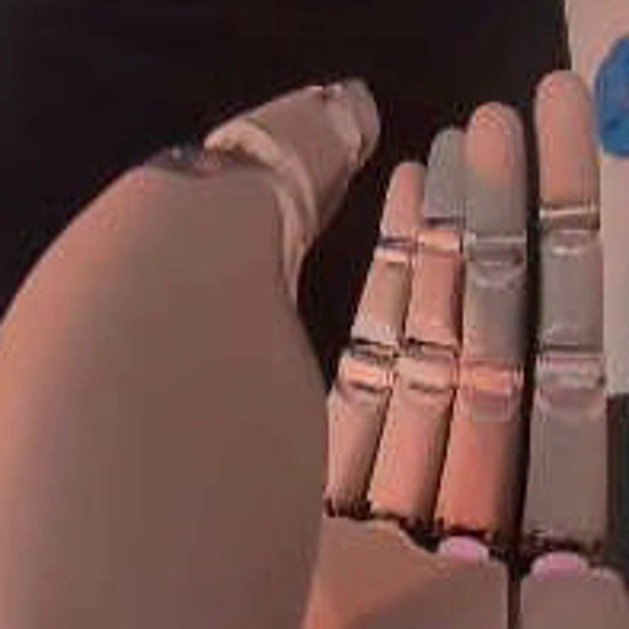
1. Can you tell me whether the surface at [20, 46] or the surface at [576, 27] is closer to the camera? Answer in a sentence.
In this photo, of the surface at [20, 46] and the surface at [576, 27], the one closer to the camera is the surface at [576, 27].
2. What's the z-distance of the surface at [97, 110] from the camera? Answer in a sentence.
The distance between the lens and the surface at [97, 110] is 80.1 cm.
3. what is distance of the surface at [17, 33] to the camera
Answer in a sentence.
From the lens, the surface at [17, 33] is about 88.9 cm away.
